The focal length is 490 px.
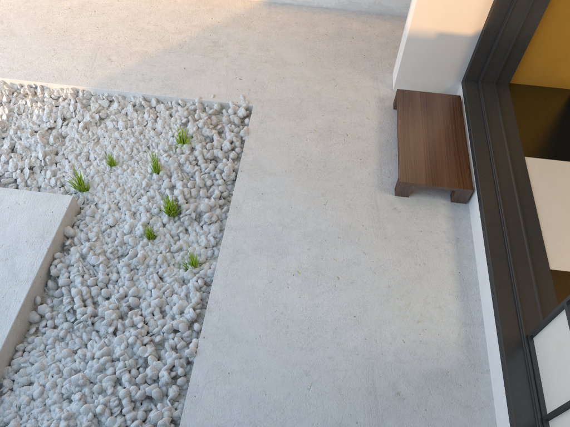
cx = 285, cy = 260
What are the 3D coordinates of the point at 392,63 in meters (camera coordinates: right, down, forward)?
(0.66, -1.20, 3.01)

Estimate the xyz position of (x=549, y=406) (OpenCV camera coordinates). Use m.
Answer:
(0.89, 0.49, 1.66)

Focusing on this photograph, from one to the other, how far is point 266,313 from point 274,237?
0.39 meters

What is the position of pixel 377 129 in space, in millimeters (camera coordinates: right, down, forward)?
(501, -711, 2671)

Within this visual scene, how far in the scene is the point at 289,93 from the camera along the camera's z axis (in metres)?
2.81

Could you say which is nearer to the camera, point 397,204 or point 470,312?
point 470,312

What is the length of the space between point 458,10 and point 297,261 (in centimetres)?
151

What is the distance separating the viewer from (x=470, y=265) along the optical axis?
7.19 feet

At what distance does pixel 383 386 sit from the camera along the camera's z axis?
1863 millimetres

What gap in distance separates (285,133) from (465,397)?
1.58 metres

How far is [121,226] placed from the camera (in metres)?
2.25

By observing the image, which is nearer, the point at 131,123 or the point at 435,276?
the point at 435,276

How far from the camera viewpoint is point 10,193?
7.34ft

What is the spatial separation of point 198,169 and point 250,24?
1328mm

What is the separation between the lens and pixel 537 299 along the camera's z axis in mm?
1929

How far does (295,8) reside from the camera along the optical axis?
10.9 feet

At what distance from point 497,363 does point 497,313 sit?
0.63 ft

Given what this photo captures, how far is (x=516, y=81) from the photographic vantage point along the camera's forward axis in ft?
8.93

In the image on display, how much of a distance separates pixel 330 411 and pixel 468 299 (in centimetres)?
78

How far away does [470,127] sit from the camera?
2516 mm

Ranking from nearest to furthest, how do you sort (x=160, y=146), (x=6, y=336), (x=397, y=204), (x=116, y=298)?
(x=6, y=336)
(x=116, y=298)
(x=397, y=204)
(x=160, y=146)

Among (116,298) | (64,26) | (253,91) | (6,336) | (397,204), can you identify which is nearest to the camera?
(6,336)

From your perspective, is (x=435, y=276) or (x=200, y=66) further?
(x=200, y=66)
